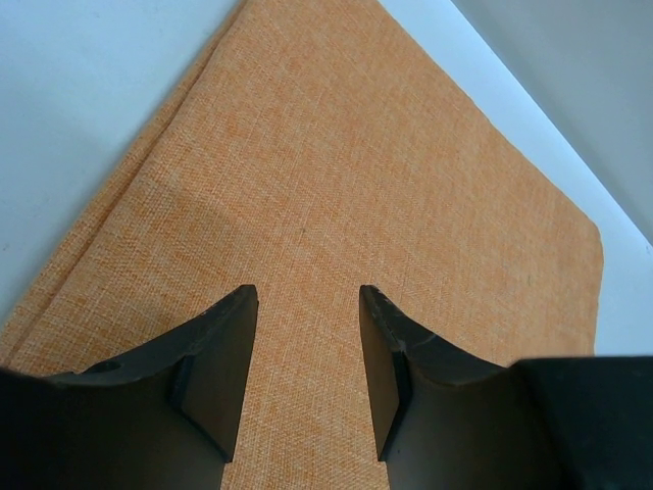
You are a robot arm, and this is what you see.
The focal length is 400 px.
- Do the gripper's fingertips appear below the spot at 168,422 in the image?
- no
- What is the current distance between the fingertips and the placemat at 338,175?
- 13.4 cm
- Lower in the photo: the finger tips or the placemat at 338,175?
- the finger tips
